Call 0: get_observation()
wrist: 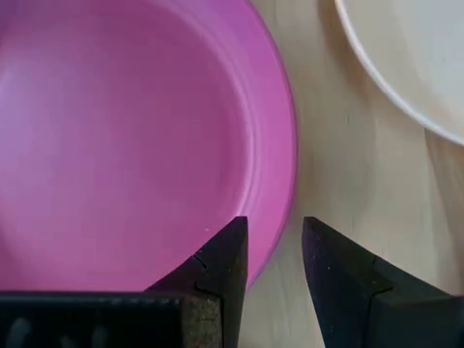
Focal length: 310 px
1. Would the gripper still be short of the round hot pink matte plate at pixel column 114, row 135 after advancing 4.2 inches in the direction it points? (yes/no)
No.
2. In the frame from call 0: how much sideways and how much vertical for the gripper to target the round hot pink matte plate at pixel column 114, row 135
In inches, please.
3.0 to the left, then 0.9 up
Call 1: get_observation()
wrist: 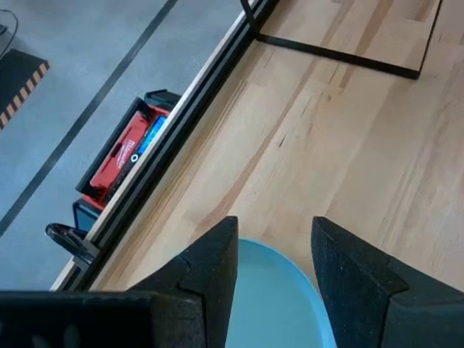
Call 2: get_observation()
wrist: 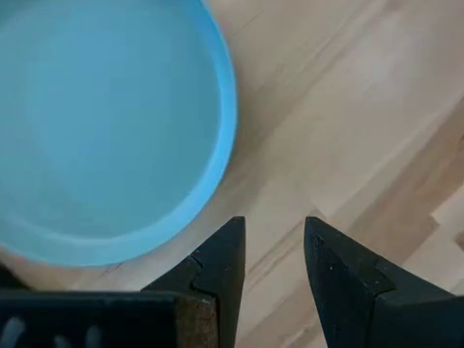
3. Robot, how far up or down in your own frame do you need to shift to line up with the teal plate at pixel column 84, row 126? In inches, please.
0.8 up
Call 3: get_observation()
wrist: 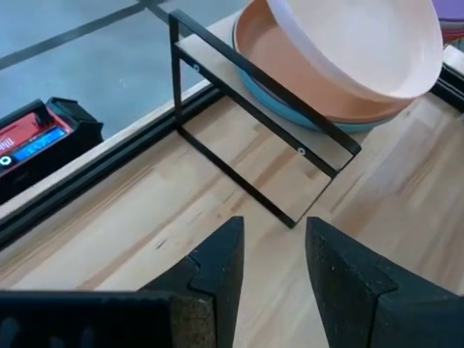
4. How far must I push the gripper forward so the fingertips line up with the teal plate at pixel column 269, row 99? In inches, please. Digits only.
6.8
